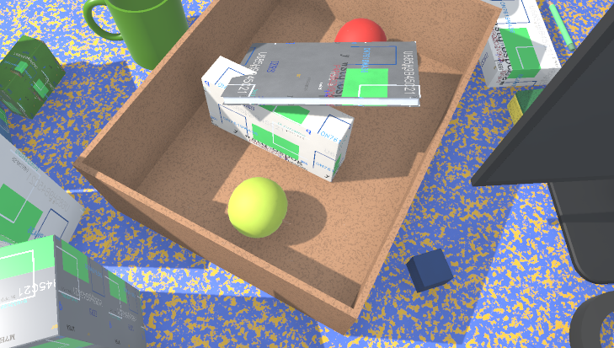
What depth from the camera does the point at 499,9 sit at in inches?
21.34

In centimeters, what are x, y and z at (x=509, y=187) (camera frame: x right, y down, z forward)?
(25.3, 1.7, 57.6)

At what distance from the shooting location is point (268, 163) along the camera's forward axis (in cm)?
57.9

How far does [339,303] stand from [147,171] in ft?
0.99

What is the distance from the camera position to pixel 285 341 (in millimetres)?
493

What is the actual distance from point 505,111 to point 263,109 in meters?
0.34

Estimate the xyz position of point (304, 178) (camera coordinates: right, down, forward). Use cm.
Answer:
(-0.3, 0.5, 57.2)

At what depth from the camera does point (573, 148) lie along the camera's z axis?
0.38 m

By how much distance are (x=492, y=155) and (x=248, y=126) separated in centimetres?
28.4

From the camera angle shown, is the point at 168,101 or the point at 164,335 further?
the point at 168,101

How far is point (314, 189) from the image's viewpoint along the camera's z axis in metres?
0.57

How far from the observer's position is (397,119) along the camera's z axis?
611 mm

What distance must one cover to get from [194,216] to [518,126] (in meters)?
0.36

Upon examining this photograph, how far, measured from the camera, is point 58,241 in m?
0.34

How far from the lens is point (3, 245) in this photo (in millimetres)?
488
